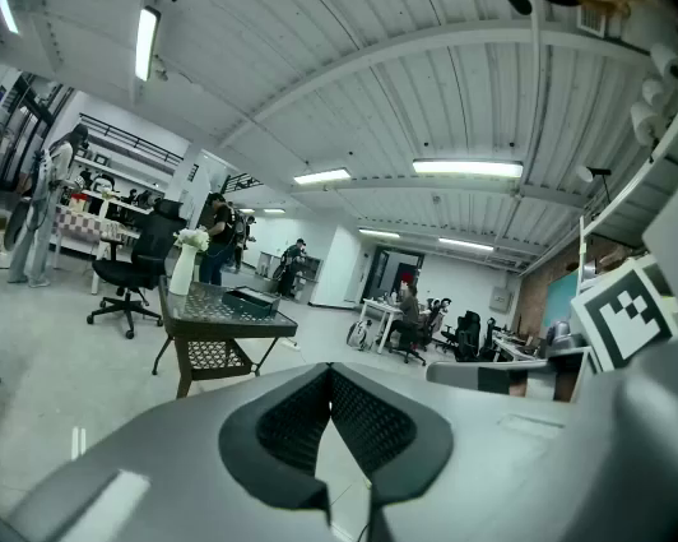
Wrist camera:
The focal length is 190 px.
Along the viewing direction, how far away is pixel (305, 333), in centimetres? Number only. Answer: 284.7
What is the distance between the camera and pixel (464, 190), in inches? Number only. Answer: 95.8
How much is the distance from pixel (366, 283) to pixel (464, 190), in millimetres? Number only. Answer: 3797
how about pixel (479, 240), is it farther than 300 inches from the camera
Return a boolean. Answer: False
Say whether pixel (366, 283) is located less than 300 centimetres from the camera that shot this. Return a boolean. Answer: False
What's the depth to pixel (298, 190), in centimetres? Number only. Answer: 446.1
